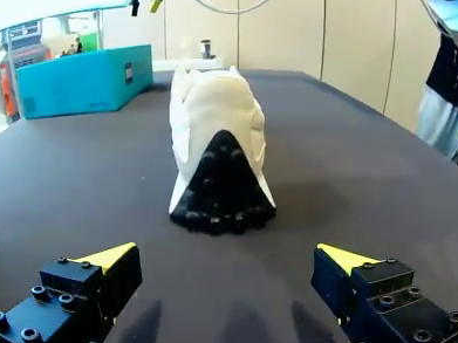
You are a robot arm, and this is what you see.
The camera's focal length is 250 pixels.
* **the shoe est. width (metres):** 0.070
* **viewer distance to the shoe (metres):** 0.182
